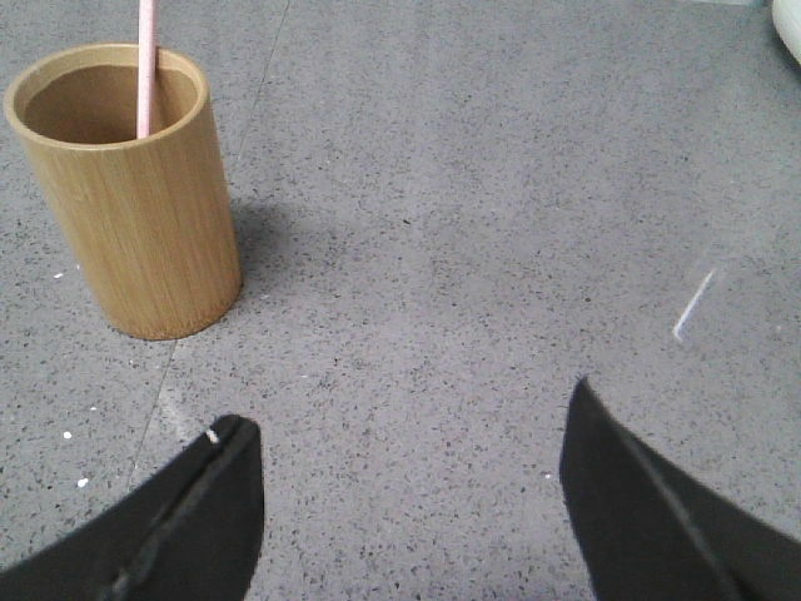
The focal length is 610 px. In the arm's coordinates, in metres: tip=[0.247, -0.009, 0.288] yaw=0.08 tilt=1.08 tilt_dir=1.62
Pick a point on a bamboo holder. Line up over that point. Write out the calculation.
Bamboo holder: at (132, 187)
Where the gripper would land: below the image
Offset right in the image ≈ -0.110 m
Offset up in the image ≈ 0.149 m
Image right, in the arm's axes = (cos(yaw), sin(yaw)) = (cos(0.08), sin(0.08)) = (0.997, 0.080)
Image up, in the arm's axes = (-sin(yaw), cos(yaw)) = (-0.080, 0.997)
Move = offset right × image right + offset up × image up = -0.110 × (0.997, 0.080) + 0.149 × (-0.080, 0.997) = (-0.122, 0.140) m
New position = tip + move = (0.247, -0.009) + (-0.122, 0.140) = (0.125, 0.131) m
Distance to move = √((-0.122)² + 0.140²) = 0.186 m
Lined up already (within 0.02 m)? 0.186 ≥ 0.02, so no
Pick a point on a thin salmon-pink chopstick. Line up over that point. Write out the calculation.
Thin salmon-pink chopstick: at (144, 70)
Where the gripper would land: below the image
Offset right in the image ≈ -0.116 m
Offset up in the image ≈ 0.212 m
Image right, in the arm's axes = (cos(yaw), sin(yaw)) = (cos(0.08), sin(0.08)) = (0.997, 0.080)
Image up, in the arm's axes = (-sin(yaw), cos(yaw)) = (-0.080, 0.997)
Move = offset right × image right + offset up × image up = -0.116 × (0.997, 0.080) + 0.212 × (-0.080, 0.997) = (-0.133, 0.202) m
New position = tip + move = (0.247, -0.009) + (-0.133, 0.202) = (0.114, 0.193) m
Distance to move = √((-0.133)² + 0.202²) = 0.242 m
Lined up already (within 0.02 m)? 0.242 ≥ 0.02, so no
